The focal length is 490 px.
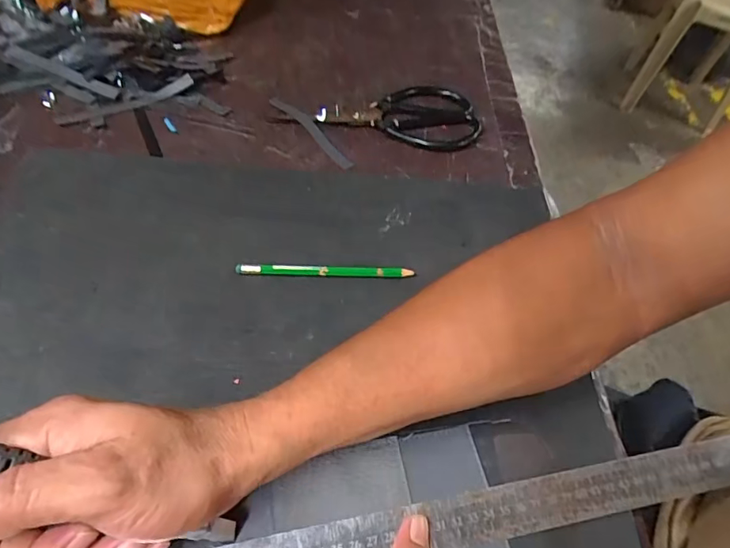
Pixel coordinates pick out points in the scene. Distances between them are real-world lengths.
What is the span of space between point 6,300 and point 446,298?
0.314 meters

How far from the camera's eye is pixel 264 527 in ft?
0.902

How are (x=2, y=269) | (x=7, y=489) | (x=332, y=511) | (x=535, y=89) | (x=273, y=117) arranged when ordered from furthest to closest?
(x=535, y=89) > (x=273, y=117) > (x=2, y=269) > (x=332, y=511) > (x=7, y=489)

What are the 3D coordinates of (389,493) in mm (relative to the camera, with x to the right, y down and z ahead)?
(15, 132, 293)

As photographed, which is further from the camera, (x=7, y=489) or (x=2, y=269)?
(x=2, y=269)

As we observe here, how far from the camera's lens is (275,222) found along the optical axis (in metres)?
0.412

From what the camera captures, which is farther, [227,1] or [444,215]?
[227,1]

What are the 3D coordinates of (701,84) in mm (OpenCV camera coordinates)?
(1603, -904, 2331)

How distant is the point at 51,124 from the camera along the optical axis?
0.490m

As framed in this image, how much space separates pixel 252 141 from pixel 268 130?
2.2 centimetres

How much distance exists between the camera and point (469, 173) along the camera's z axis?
48.5 centimetres

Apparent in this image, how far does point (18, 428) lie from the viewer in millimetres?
210

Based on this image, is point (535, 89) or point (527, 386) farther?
point (535, 89)

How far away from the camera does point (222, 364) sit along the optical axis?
13.21 inches

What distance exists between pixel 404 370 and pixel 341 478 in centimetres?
8.6

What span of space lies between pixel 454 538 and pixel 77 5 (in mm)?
696

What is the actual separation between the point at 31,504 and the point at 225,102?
446 millimetres

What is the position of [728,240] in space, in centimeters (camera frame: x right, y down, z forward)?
(17.5, -1.6, 23.6)

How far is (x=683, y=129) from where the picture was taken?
80.69 inches

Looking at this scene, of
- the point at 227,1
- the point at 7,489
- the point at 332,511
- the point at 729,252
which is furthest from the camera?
the point at 227,1

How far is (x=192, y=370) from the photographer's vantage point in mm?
331

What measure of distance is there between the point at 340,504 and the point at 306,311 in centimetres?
13.7

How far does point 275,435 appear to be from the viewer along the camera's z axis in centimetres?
23.9
